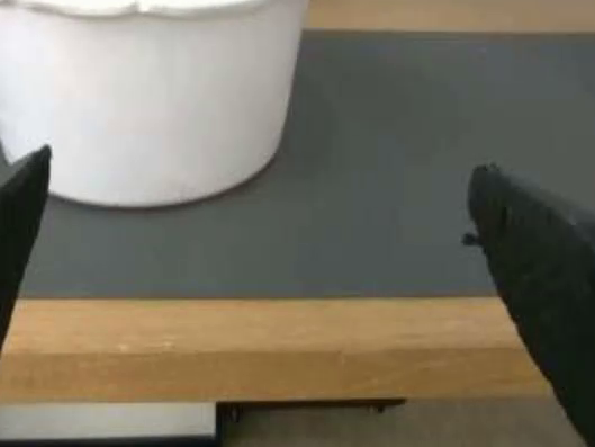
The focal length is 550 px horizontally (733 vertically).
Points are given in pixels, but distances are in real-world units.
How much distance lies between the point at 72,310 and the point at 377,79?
1.133ft

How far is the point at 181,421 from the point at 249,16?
0.965 metres

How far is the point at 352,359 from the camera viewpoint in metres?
0.265

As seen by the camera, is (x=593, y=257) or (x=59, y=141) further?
(x=59, y=141)

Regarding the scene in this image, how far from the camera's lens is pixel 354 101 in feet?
1.546

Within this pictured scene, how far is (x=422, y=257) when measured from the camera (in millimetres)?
313

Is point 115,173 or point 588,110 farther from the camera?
point 588,110

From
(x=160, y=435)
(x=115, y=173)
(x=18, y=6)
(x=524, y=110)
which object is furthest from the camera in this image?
(x=160, y=435)

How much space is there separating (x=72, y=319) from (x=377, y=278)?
0.506ft

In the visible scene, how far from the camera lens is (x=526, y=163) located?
1.336 ft

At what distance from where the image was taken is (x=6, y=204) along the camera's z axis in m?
0.103

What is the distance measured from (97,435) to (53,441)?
0.296 ft

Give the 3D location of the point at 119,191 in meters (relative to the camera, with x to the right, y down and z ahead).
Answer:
(-0.102, -0.014, 0.303)

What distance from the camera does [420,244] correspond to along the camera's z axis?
32.2 cm

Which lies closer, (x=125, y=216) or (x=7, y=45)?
(x=7, y=45)

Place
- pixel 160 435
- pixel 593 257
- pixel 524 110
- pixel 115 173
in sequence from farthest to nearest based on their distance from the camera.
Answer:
pixel 160 435 → pixel 524 110 → pixel 115 173 → pixel 593 257

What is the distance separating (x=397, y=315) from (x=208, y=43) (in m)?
0.139

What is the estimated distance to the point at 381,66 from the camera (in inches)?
21.39

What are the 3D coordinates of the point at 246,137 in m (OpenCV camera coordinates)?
(-0.031, -0.039, 0.327)

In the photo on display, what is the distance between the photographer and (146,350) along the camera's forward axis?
24.1cm

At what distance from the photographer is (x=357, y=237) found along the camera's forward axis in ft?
1.052

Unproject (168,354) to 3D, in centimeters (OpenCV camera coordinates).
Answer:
(-5.8, 4.4, 24.3)

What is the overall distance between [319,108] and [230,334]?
0.759ft
